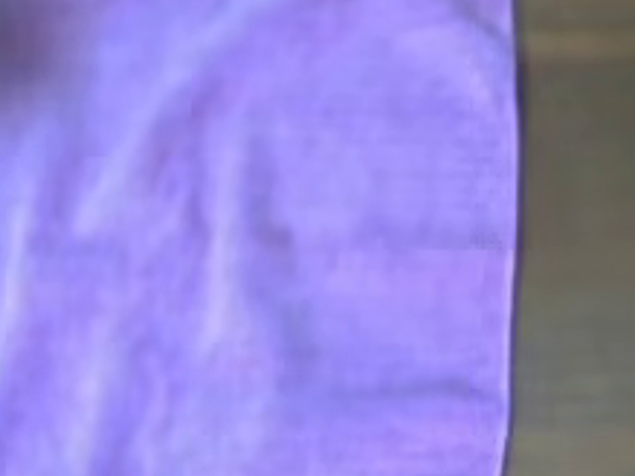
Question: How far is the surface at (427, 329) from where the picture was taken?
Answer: about 39.9cm

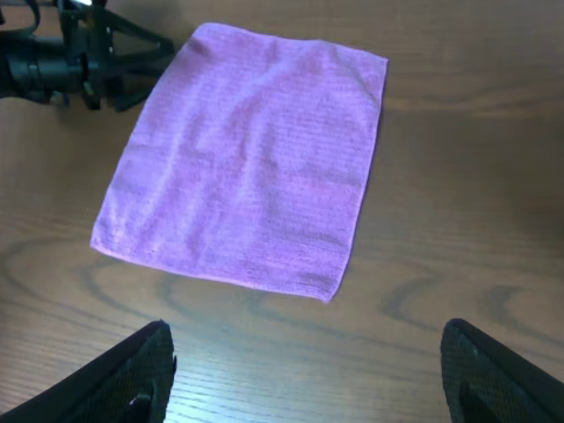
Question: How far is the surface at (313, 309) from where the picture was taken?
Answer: about 37.7cm

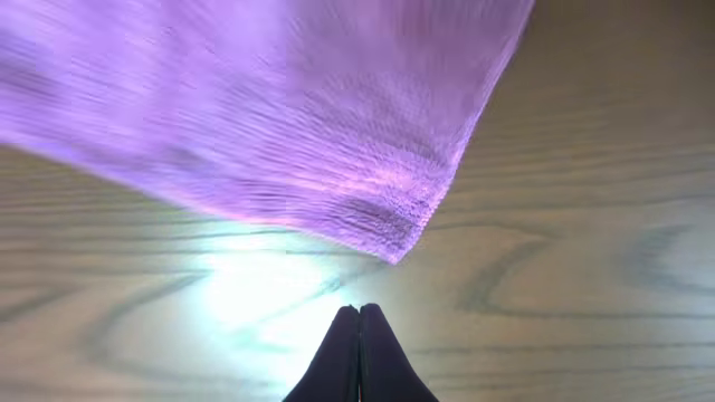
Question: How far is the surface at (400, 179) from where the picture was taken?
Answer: about 19.7cm

